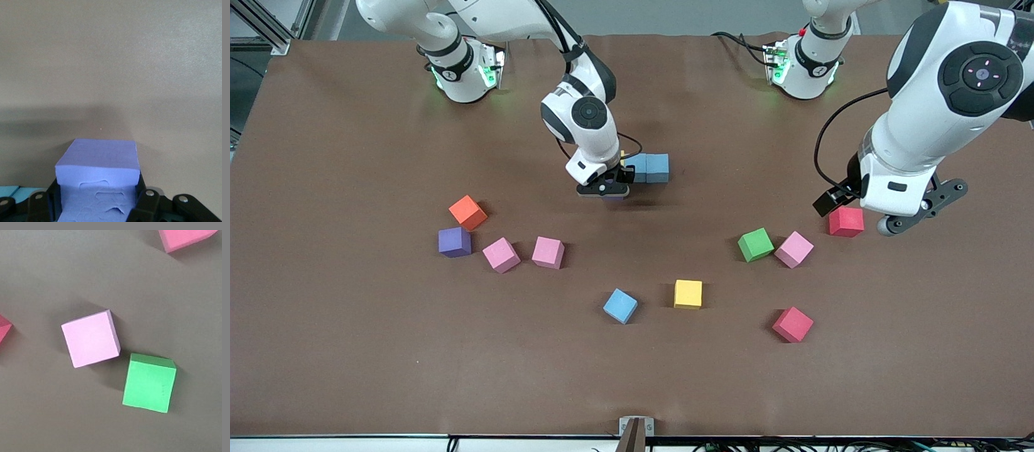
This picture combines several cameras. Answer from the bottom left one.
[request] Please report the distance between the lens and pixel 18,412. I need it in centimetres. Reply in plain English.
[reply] It's 55.4 centimeters away.
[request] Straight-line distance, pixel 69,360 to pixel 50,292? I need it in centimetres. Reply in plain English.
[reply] Close to 10.5 centimeters.
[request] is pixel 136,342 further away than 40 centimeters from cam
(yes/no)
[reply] yes
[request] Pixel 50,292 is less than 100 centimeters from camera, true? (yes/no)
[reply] yes
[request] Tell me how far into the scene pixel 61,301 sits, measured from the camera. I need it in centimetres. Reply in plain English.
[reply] It's roughly 52.1 centimeters from the lens.
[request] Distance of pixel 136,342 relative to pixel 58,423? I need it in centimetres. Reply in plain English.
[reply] Just about 17.6 centimeters.
